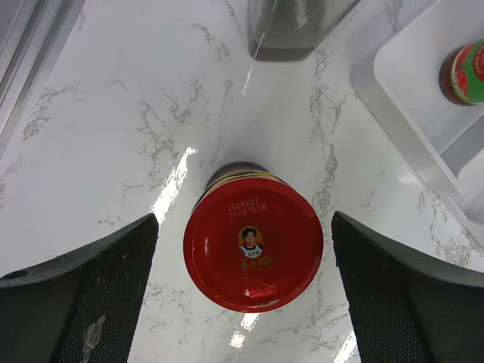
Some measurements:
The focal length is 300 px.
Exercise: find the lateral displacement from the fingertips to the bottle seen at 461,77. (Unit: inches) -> Probably 7.0 inches right.
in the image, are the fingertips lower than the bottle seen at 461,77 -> Yes.
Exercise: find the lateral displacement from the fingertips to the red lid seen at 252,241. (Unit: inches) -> Probably 0.2 inches right.
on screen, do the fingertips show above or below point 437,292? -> The fingertips appear above point 437,292 in the picture.
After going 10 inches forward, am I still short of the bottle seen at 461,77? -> No.
